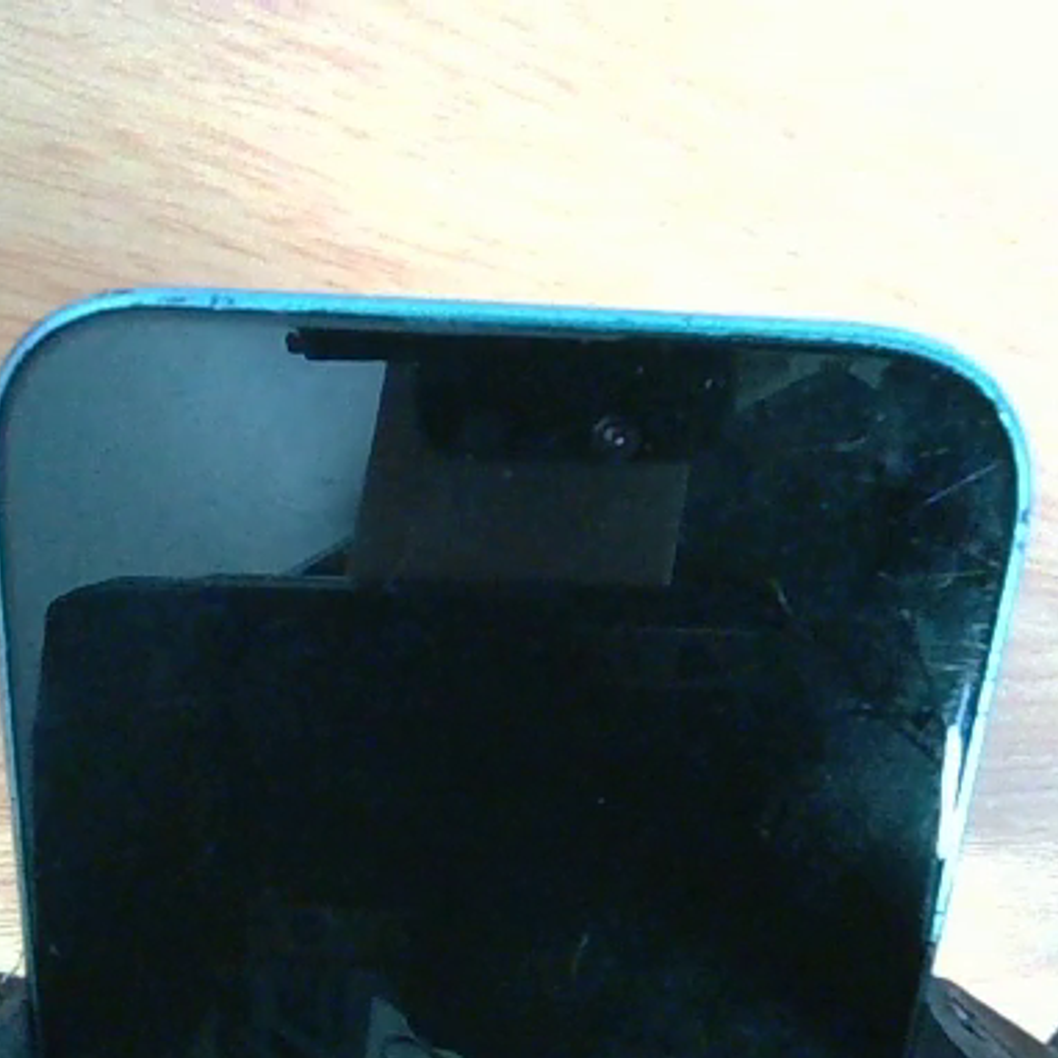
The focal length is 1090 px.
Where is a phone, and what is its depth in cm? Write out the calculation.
Location: (499, 679)
Opposite edges: (18, 810), (962, 810)
Apparent span = 962 - 18 = 944 px
Physical span: about 6.9 cm
Distance from the camera = focal length * physical span / apparent span = 1090 * 6.9 / 944 = 8.0 cm
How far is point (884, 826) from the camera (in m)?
0.078
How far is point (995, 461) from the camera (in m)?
0.071
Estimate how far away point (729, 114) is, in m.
0.231
